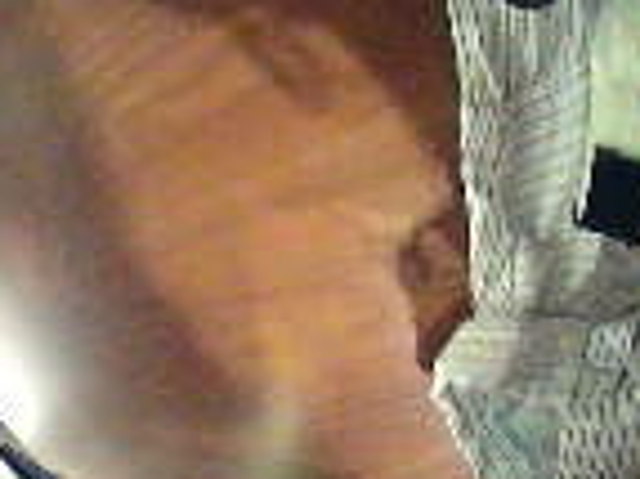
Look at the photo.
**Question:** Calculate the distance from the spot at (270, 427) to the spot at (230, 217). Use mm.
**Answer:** 149 mm

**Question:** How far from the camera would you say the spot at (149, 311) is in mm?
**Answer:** 182 mm

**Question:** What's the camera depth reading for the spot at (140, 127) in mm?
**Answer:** 143 mm

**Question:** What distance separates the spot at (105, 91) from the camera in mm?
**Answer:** 137 mm

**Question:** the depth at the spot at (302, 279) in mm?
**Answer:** 165 mm

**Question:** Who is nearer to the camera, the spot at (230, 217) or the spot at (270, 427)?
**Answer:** The spot at (230, 217)

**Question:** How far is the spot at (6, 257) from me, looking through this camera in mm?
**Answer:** 180 mm

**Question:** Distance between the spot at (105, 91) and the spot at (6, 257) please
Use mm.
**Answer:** 164 mm

